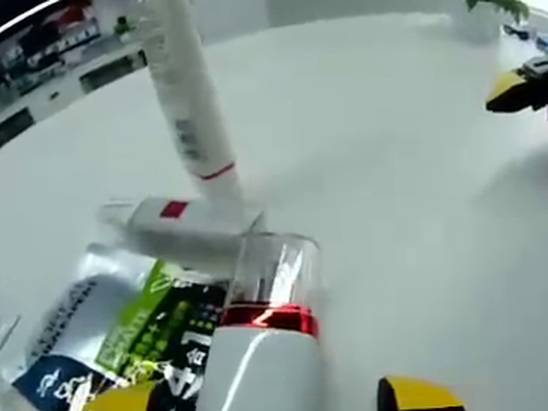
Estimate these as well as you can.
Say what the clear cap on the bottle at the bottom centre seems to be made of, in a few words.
Transparent plastic
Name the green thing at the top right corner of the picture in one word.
Plant
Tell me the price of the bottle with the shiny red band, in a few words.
Can't tell from the photo.
Where along the depth axis is the spot at (213, 216), counting from the camera?
Somewhere near 179 mm.
I'd like to know the distance between the spot at (441, 318) and the tall white tube near (184, 70).
approx 185 mm
